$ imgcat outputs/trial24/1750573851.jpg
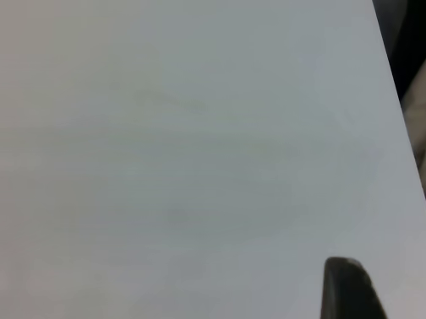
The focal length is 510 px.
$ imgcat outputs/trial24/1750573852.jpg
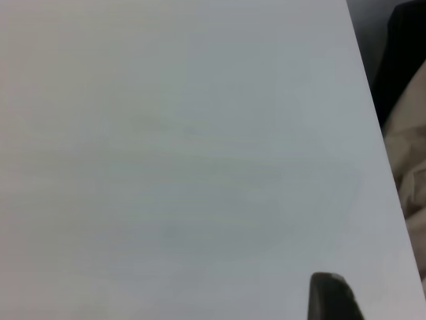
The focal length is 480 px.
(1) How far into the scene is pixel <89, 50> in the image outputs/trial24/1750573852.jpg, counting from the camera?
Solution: approximately 577 mm
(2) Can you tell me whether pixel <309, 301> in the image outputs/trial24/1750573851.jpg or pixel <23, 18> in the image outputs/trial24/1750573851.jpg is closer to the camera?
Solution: pixel <309, 301> in the image outputs/trial24/1750573851.jpg
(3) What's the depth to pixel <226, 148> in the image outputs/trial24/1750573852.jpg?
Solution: approximately 521 mm
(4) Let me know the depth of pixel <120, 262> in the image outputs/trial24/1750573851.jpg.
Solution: approximately 440 mm
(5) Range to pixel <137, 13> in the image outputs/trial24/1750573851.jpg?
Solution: approximately 584 mm
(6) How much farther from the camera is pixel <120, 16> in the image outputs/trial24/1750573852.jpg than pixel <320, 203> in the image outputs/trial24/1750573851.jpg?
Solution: 128 mm
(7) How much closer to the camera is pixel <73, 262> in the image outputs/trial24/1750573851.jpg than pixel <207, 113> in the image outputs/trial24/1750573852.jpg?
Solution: 107 mm
